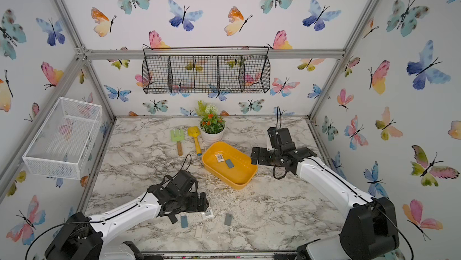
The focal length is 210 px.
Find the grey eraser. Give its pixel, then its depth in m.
(227, 221), 0.861 m
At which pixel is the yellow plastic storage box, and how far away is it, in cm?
(245, 168), 100.2 cm
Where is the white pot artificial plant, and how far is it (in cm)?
(212, 131), 101.4 cm
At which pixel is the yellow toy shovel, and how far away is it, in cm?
(194, 131), 113.5 cm
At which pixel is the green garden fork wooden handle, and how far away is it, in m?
(178, 136), 1.146 m
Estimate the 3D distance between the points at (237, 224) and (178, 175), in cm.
37.1
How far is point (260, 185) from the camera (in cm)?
96.6
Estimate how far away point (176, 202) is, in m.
0.63
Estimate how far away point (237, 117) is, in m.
1.25
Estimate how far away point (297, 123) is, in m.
1.21
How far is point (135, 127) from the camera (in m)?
1.19
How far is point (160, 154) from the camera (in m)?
1.07
